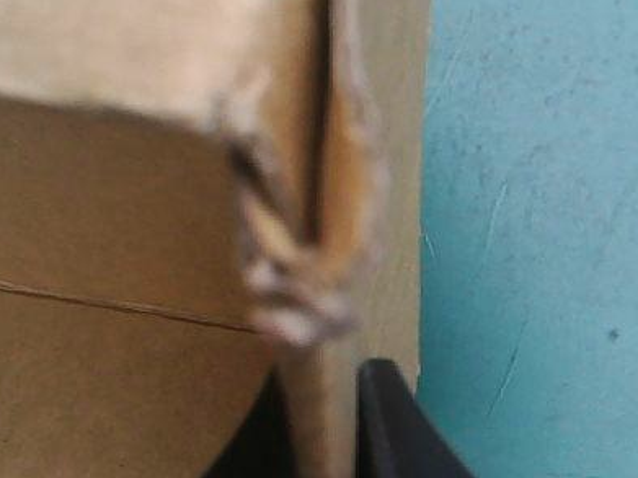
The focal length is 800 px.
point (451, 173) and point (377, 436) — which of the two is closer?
point (377, 436)

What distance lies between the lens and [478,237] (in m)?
0.31

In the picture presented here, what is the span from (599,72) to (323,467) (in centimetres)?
25.8

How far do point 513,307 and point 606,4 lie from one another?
0.405 ft

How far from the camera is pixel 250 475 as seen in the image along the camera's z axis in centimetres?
8.7

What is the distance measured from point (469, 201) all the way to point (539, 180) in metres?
0.03

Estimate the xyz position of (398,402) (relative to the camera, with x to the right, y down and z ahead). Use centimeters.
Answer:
(1.0, 2.1, 10.4)

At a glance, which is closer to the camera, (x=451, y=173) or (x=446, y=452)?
(x=446, y=452)

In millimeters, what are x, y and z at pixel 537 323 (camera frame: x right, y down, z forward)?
(83, 32, 306)

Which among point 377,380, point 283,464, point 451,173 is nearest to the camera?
point 283,464

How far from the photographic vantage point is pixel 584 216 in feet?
1.00

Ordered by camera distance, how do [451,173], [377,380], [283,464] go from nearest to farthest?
[283,464], [377,380], [451,173]

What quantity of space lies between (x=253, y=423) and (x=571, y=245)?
0.23 metres

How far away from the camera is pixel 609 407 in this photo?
0.985 feet

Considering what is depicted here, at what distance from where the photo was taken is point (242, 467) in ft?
0.29

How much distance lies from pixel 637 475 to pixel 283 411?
0.24 m

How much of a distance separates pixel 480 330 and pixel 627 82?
0.11m

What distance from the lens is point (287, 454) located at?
0.301 ft

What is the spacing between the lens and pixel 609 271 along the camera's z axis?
0.994ft

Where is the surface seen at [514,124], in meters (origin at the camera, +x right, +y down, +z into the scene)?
(0.076, -0.045, 0.313)

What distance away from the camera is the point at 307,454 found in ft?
0.30

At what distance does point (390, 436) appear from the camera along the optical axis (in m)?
0.10
